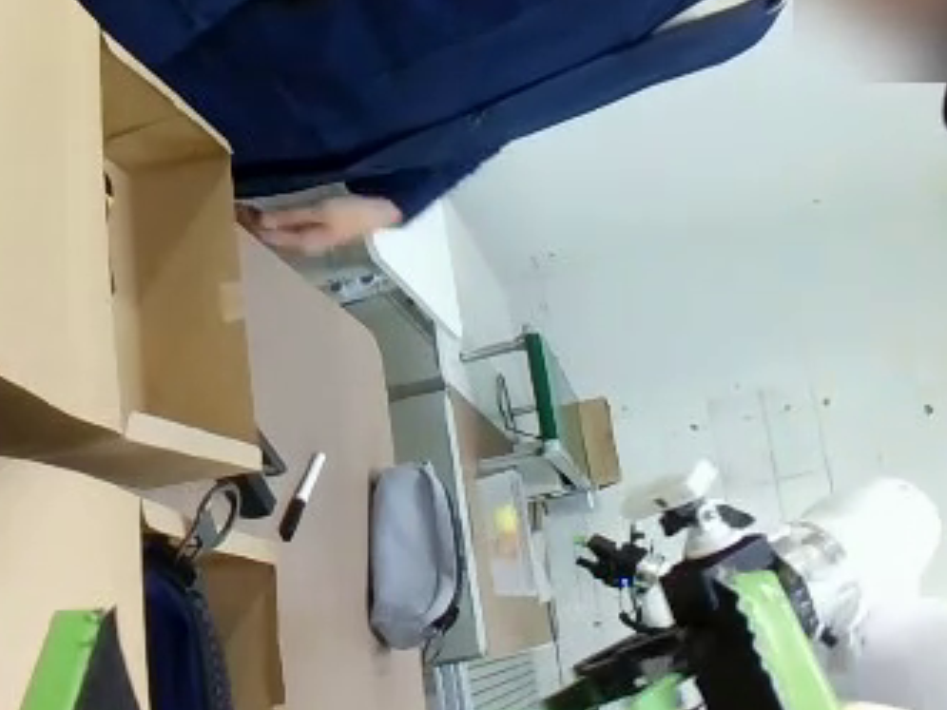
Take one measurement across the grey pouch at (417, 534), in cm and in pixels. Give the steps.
Actual size ~ 21.0 cm
Edge pixels: (417, 466), (417, 645)
Size in the image = 645 - 466 = 179 px
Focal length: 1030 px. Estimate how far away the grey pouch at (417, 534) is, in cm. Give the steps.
Distance = focal length * actual size / size in the image = 1030 * 21.0 / 179 = 120.8 cm
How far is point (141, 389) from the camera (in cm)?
71.4
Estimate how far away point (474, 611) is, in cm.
214.3
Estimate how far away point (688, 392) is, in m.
3.711
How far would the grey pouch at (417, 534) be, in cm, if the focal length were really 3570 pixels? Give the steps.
Distance = focal length * actual size / size in the image = 3570 * 21.0 / 179 = 418.8 cm
